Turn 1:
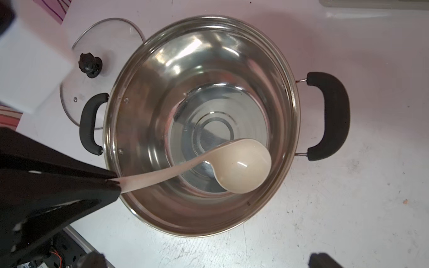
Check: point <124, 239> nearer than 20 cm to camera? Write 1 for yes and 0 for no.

0

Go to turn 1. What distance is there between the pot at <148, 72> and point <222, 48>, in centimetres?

12.1

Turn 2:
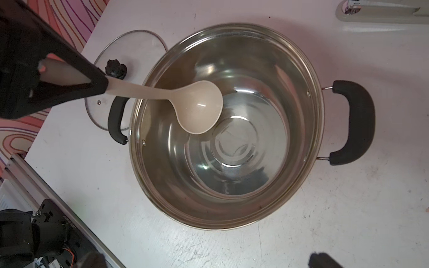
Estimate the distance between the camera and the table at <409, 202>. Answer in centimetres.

27.8

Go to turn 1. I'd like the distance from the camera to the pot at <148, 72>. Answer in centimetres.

33.8

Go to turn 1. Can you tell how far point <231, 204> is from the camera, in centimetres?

27.8

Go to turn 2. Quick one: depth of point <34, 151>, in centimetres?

57.1

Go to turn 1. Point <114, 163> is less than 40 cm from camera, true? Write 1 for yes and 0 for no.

1

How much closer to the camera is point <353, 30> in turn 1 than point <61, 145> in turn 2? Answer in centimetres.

20.1

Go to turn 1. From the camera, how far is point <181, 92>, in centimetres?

39.0

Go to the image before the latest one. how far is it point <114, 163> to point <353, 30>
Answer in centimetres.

40.5

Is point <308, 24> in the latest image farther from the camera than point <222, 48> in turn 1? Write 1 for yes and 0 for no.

1

